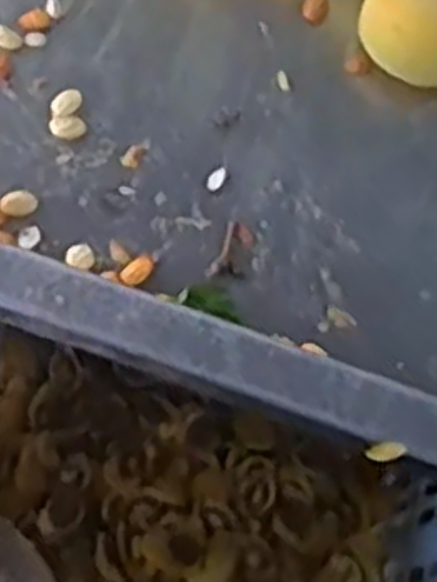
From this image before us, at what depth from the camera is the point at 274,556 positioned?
0.767 metres

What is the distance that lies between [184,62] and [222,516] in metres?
0.390

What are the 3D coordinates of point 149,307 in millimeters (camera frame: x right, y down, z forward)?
(-28, 7, 423)

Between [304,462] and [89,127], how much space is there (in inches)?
15.70

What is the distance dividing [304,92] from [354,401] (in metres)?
0.186

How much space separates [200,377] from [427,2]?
0.787 feet

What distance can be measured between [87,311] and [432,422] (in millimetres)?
143

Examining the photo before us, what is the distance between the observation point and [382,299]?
504 millimetres

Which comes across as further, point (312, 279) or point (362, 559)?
point (362, 559)

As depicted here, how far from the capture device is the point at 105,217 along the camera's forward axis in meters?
0.492

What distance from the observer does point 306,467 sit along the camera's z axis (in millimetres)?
818

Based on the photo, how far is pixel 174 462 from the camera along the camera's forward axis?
2.672 ft

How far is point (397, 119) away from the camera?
1.774ft

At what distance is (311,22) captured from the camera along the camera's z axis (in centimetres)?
54.8

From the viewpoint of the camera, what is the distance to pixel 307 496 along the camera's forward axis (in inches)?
31.58

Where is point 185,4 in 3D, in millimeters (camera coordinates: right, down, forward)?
(-17, -155, 544)

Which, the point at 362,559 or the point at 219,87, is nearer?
the point at 219,87

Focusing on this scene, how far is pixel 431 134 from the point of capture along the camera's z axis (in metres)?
0.542

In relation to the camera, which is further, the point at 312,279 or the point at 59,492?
the point at 59,492

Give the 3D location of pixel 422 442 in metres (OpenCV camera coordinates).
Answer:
(0.077, 0.057, 0.415)

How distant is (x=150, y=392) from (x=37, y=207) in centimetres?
37.3
